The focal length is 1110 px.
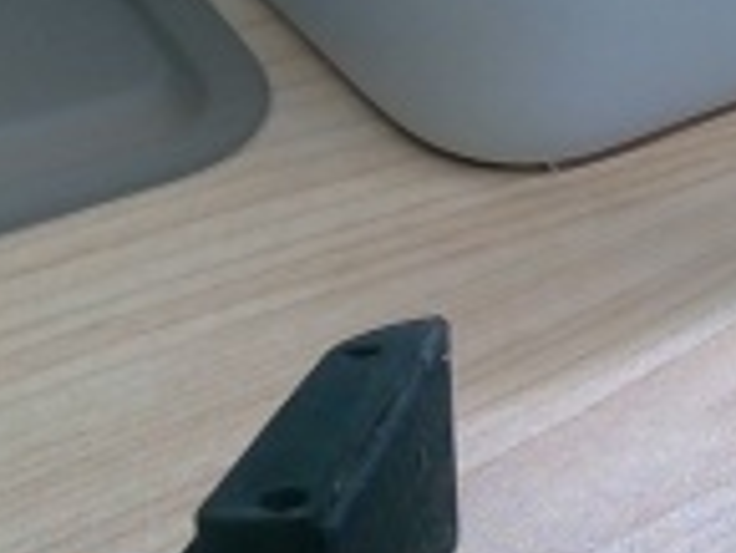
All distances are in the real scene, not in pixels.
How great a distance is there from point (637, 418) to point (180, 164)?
90 millimetres

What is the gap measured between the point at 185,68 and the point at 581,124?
0.243ft

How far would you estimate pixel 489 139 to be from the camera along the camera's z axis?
0.636 feet

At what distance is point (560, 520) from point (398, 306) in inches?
1.80

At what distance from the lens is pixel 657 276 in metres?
0.181

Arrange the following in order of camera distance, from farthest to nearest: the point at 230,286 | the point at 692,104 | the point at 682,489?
the point at 692,104 → the point at 230,286 → the point at 682,489

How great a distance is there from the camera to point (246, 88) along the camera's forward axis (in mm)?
216

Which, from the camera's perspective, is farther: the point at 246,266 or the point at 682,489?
the point at 246,266

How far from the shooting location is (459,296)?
0.584ft

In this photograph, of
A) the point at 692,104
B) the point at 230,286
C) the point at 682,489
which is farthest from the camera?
the point at 692,104

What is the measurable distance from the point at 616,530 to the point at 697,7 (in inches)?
3.80

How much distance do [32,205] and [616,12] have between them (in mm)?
98

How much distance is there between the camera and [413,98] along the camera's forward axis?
19.6 centimetres

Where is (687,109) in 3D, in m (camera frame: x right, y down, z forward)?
(0.061, -0.033, 0.208)

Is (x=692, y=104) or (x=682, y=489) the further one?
(x=692, y=104)

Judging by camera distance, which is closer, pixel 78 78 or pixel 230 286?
pixel 230 286

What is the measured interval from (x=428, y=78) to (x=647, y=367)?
62mm

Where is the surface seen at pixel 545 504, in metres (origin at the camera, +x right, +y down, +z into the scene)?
(0.024, 0.031, 0.148)

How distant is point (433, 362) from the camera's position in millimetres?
93

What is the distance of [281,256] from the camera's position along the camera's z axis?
185 mm

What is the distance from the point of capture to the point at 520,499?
0.489 ft

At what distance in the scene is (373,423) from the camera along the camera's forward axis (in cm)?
8.1

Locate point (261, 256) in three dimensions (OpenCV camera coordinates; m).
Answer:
(-0.016, -0.003, 0.185)
